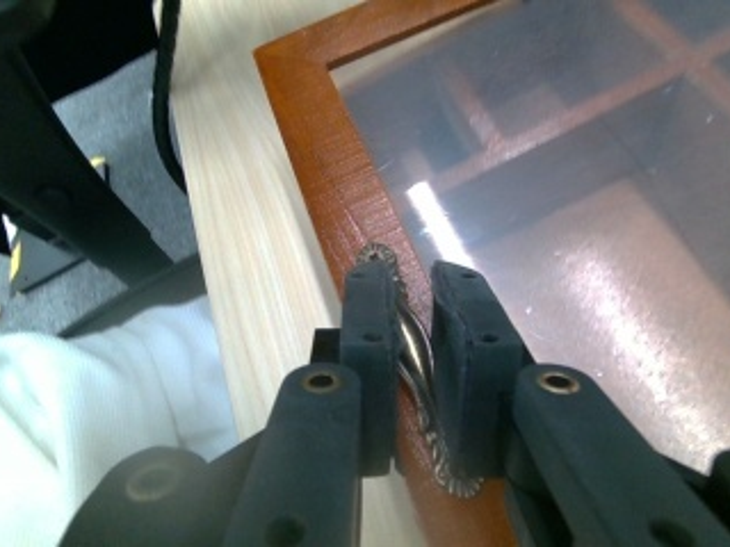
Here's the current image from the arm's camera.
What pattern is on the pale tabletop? Light wood grain
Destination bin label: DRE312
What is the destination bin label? DRE312
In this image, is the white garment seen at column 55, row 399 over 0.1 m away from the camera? Yep.
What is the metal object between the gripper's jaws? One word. Handle
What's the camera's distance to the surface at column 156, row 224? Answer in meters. 1.35
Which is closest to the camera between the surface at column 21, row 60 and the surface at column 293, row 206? surface at column 293, row 206
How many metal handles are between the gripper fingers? There is one metal handle between the gripper fingers.
